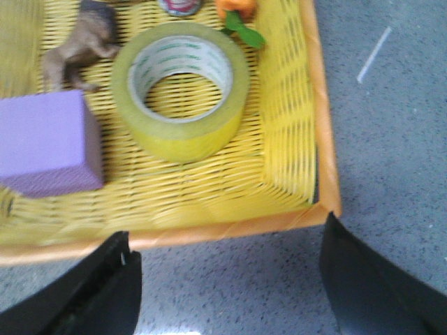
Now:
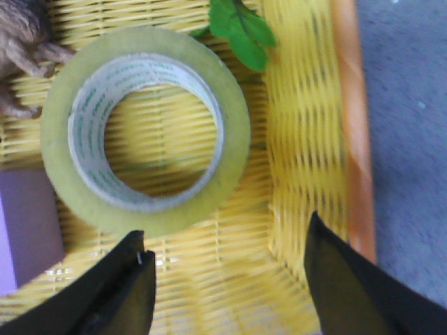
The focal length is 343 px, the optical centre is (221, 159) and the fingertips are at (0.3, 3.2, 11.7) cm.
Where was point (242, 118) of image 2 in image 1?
[244, 72]
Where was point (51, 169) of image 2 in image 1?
[115, 96]
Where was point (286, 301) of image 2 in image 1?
[276, 206]
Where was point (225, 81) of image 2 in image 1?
[234, 51]
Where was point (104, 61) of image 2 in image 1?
[157, 38]
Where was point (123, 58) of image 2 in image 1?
[169, 37]
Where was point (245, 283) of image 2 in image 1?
[243, 199]
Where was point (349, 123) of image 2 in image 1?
[313, 71]
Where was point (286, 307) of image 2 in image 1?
[276, 209]
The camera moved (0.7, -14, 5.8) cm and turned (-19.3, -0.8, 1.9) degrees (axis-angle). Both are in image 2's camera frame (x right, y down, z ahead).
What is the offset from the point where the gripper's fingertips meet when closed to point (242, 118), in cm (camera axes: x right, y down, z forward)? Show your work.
Same point in image 1: (244, 72)
Lens distortion: small
Without the rotation = (244, 72) rotated by (19.3, 0.8, -1.9) degrees = (247, -69)
Shift in y = -69 - 118 = -187 px
Pixels from centre = -69 - 159 = -228 px
Depth = (focal length · move down - pixels from centre · move ahead) / shift = (343 · (-14) - (-228) · 5.8) / (-187) = (-4802 - (-1322.4)) / (-187) = -3479.6 / (-187) = 18.6 cm
Right of the camera = (x - centre x) · depth / focal length = (242 - 221) · 18.6 / 343 = 1.1 cm
Down from the camera = (y - centre y) · depth / focal length = (118 - 159) · 18.6 / 343 = -2.2 cm
Offset = (right, down, depth) - fingertips = (1.1, -2.2, 18.6) - (0.3, 3.2, 11.7) = (0.8, -5.4, 6.9) cm
Is that point where the fingertips would close? no
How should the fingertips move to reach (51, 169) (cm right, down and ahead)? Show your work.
Same point in image 1: (115, 96)
Lens distortion: small
Without the rotation = (115, 96) rotated by (19.3, 0.8, -1.9) degrees = (103, -32)
Shift in y = -32 - 169 = -201 px
Pixels from centre = -32 - 159 = -191 px
Depth = (focal length · move down - pixels from centre · move ahead) / shift = (343 · (-14) - (-191) · 5.8) / (-201) = (-4802 - (-1107.8)) / (-201) = -3694.2 / (-201) = 18.4 cm
Right of the camera = (x - centre x) · depth / focal length = (51 - 221) · 18.4 / 343 = -9.1 cm
Down from the camera = (y - centre y) · depth / focal length = (169 - 159) · 18.4 / 343 = 0.5 cm
Offset = (right, down, depth) - fingertips = (-9.1, 0.5, 18.4) - (0.3, 3.2, 11.7) = (-9.4, -2.7, 6.7) cm
Is that point where the fingertips would close? no
